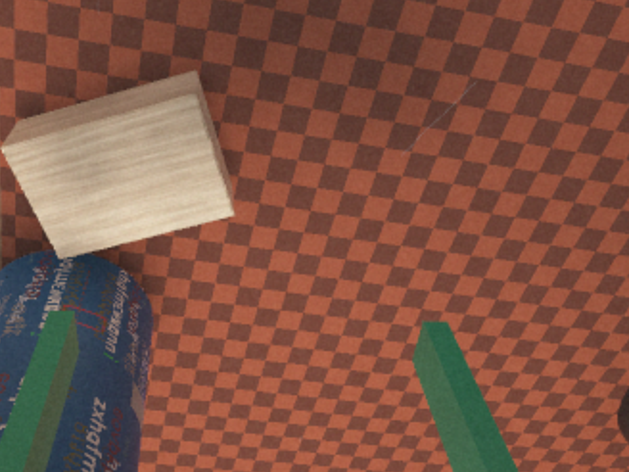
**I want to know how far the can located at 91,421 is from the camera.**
6.2 inches

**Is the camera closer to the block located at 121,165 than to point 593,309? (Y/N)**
Y

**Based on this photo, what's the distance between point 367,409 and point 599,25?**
7.2 inches

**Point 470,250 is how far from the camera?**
9.6 inches

